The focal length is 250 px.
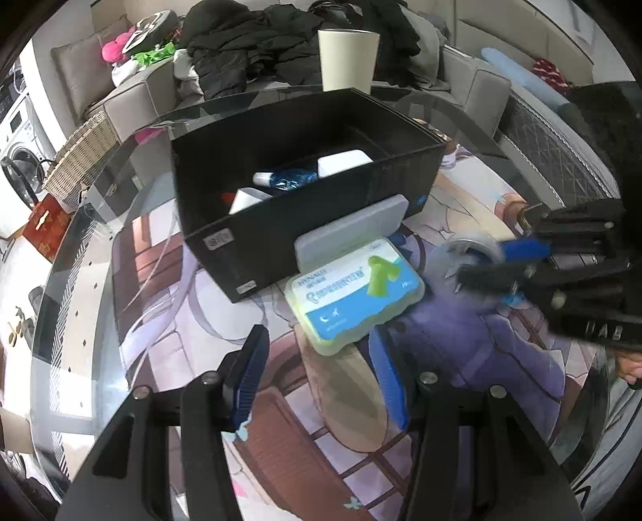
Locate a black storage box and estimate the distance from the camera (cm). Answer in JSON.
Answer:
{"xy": [281, 225], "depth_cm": 12.6}

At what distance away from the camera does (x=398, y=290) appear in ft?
0.475

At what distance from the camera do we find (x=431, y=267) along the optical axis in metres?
0.147

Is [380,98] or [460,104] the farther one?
[460,104]

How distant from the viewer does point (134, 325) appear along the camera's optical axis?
0.491 feet

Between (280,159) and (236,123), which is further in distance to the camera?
(280,159)

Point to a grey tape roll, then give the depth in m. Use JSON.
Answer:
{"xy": [470, 261], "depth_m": 0.128}

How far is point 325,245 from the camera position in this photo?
0.489 ft

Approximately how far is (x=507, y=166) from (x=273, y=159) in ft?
1.078

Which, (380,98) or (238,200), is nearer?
(238,200)

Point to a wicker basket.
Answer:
(80, 152)

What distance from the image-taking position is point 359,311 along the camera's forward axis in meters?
0.139

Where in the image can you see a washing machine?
[20, 160]

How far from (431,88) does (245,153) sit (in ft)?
2.675

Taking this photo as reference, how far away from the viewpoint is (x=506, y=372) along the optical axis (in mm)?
128

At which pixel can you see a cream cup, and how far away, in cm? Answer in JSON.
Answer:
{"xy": [347, 60], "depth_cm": 24.0}

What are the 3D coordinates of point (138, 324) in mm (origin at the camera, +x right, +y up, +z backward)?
(-141, -44, -150)

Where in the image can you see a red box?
(46, 227)

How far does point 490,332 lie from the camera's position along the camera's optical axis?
145 millimetres

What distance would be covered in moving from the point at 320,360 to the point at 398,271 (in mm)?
73

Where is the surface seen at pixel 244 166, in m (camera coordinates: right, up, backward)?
(-0.068, 0.092, -0.205)

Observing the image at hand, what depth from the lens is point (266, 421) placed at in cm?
12.2

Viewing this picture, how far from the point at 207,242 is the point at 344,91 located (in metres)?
0.190
